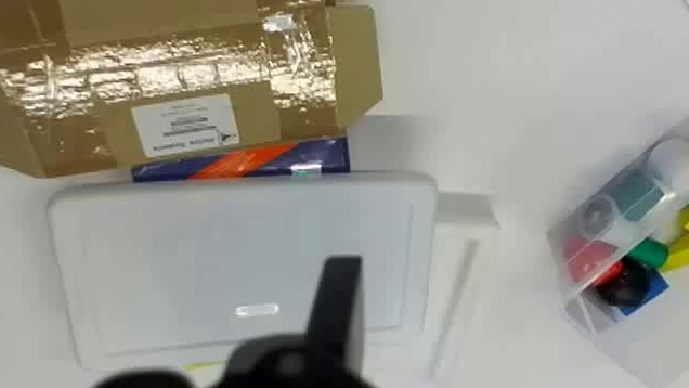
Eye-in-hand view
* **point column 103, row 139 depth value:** 66.1 cm
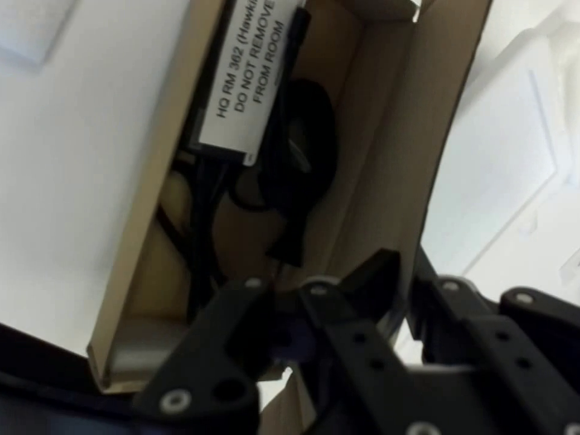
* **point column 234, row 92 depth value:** 22.2 cm
